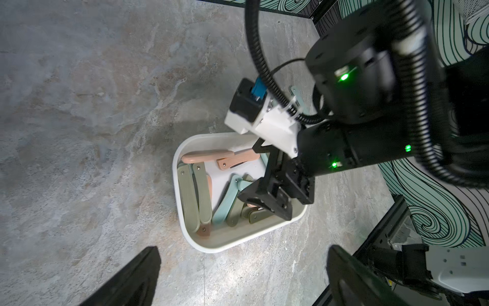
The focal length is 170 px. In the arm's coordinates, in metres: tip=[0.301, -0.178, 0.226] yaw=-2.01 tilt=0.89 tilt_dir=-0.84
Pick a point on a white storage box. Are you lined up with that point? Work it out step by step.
White storage box: pixel (226, 237)
Spot straight below the gripper: (187, 231)
Error right in the picture ≈ 0.062 m
Error up in the picture ≈ -0.010 m
Picture right, in the arm's axes = (cos(yaw), sin(yaw)) = (cos(-2.01), sin(-2.01)) = (-0.425, -0.905)
Picture up, in the arm's axes = (-sin(yaw), cos(yaw)) = (0.905, -0.425)
Move = error right × picture right + error up × picture up = 0.062 × (-0.425, -0.905) + (-0.010) × (0.905, -0.425) = (-0.035, -0.052) m
Target = tip + move = (0.301, -0.178) + (-0.035, -0.052) = (0.266, -0.230) m
Distance to move = √((-0.035)² + (-0.052)²) = 0.063 m
Lined up (within 0.02 m)? 0.063 ≥ 0.02, so no
